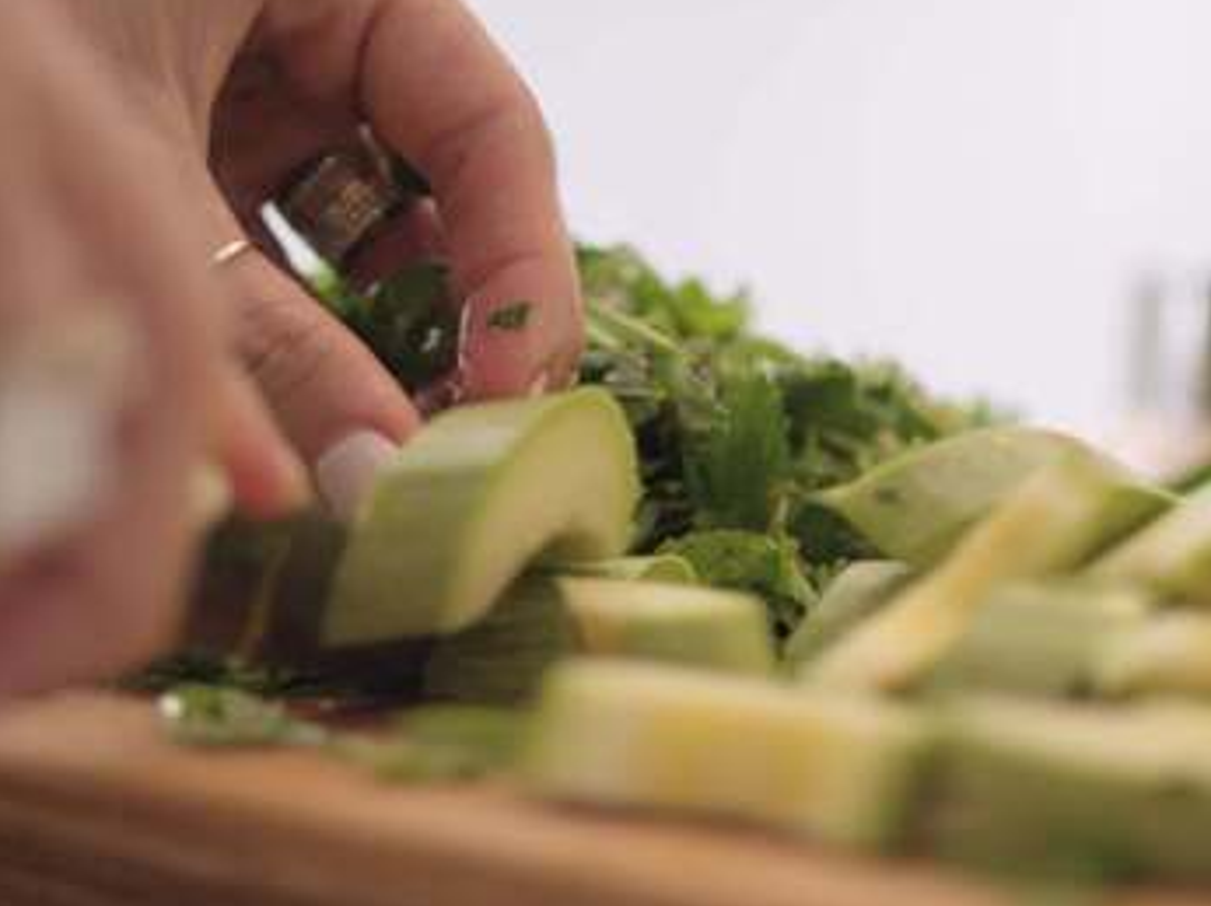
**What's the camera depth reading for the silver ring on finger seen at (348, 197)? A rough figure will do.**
57 cm

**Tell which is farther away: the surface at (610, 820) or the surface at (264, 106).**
the surface at (264, 106)

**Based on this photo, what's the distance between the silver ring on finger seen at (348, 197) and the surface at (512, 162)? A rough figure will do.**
4 cm

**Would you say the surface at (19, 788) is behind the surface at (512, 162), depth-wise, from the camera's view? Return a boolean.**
false

